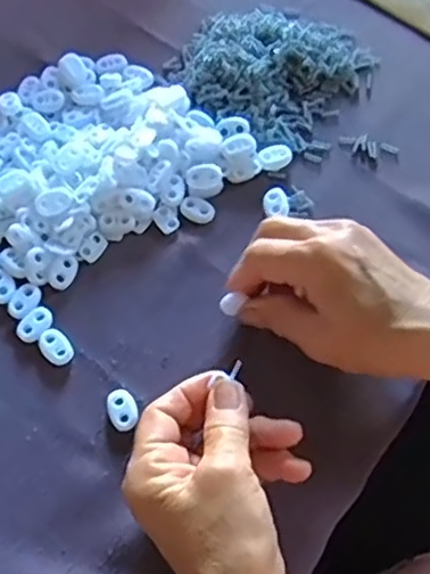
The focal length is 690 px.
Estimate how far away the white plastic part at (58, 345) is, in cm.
39.1
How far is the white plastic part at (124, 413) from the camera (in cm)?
37.8
